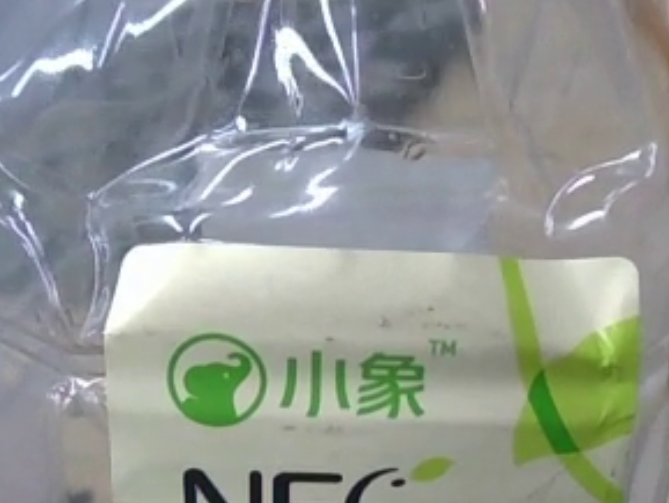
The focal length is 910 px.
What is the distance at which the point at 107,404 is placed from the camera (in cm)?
8.3

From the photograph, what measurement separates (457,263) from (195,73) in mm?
34

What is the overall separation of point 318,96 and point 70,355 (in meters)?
0.035

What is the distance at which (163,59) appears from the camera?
0.316 ft

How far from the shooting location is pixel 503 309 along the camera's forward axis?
0.270 feet

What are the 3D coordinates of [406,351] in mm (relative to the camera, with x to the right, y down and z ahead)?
(7, 9, 82)

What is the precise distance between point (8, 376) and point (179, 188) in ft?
0.087

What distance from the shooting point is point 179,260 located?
83 mm

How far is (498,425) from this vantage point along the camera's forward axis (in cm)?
8.4

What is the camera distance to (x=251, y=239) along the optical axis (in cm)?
8.4

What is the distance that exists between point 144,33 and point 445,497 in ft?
0.185

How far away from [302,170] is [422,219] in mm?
12

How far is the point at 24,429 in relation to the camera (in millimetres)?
91

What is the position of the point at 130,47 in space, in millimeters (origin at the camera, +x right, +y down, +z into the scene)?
(-21, -21, 97)

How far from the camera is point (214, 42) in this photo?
98mm

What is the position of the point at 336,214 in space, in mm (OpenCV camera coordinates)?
(0, -3, 84)

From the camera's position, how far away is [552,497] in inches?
3.37

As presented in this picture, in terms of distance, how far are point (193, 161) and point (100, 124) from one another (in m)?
0.011
